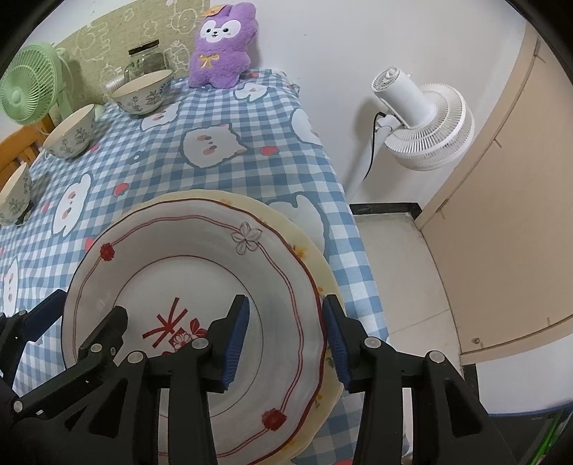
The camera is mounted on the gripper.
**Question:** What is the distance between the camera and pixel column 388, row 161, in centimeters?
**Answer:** 81.5

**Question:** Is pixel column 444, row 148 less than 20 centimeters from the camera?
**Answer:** Nope

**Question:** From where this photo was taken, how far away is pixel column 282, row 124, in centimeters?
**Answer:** 28.6

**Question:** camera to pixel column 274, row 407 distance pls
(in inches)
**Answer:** 4.0

